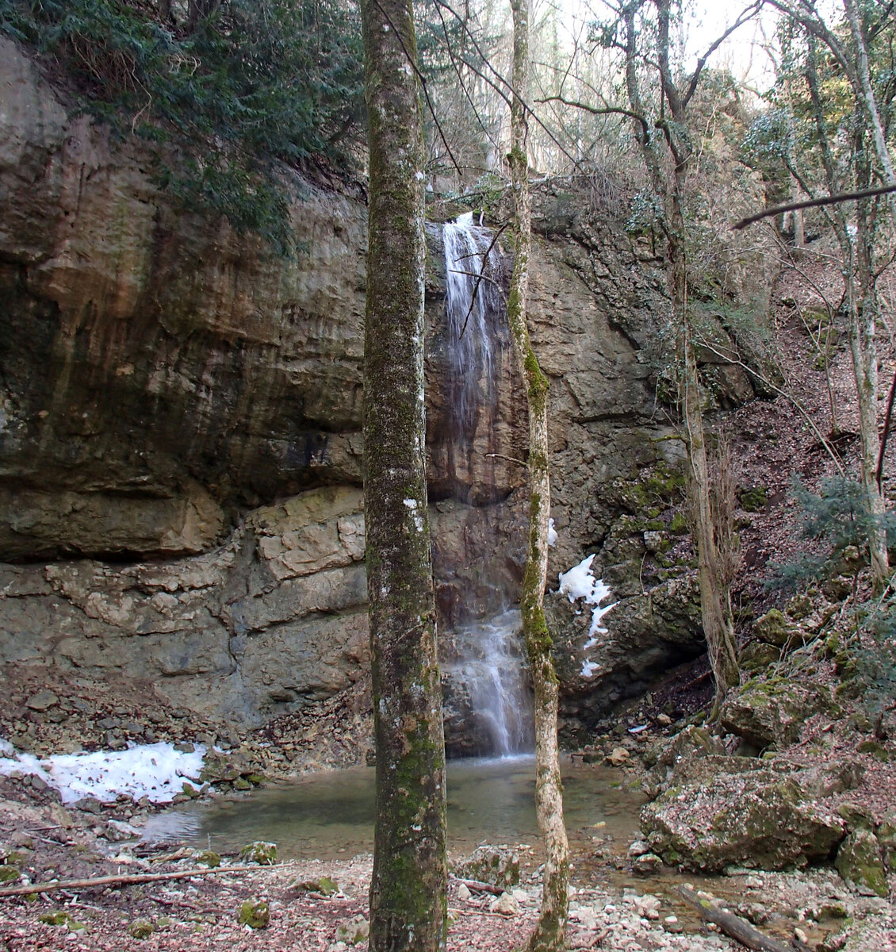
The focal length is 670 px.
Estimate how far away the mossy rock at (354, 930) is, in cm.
436.3
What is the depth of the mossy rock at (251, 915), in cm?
443.4
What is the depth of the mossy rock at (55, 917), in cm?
413.3
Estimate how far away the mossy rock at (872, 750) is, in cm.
602.3
